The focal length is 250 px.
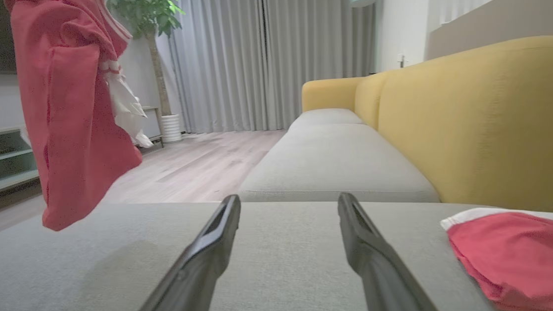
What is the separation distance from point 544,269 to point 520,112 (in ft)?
1.301

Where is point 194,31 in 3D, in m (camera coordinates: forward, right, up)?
(3.876, -1.215, 1.835)

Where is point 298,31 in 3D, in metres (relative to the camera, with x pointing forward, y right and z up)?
(3.595, 0.306, 1.727)

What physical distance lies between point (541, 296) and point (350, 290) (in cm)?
17.2

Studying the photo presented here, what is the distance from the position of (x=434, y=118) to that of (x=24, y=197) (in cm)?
258.0

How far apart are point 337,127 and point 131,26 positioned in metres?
3.103

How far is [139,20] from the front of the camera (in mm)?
3146

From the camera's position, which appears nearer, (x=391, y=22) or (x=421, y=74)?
(x=421, y=74)

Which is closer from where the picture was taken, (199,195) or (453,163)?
(453,163)

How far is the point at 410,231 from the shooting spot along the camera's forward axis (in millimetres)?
350

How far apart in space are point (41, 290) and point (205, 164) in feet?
6.540

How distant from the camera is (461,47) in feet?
3.898

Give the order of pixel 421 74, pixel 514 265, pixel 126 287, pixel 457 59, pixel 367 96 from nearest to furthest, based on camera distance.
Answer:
1. pixel 514 265
2. pixel 126 287
3. pixel 457 59
4. pixel 421 74
5. pixel 367 96

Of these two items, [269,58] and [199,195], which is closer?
[199,195]

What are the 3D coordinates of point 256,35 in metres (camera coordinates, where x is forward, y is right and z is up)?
(3.717, -0.285, 1.713)

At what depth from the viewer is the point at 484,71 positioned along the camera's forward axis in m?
0.529

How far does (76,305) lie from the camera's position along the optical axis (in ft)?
0.852

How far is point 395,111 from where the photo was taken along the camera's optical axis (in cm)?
118.2

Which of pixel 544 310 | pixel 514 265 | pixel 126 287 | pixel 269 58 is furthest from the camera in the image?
pixel 269 58

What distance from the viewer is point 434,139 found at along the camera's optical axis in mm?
705

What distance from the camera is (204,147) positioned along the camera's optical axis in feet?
9.910

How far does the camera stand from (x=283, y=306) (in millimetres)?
235

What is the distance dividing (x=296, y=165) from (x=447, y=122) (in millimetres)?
429
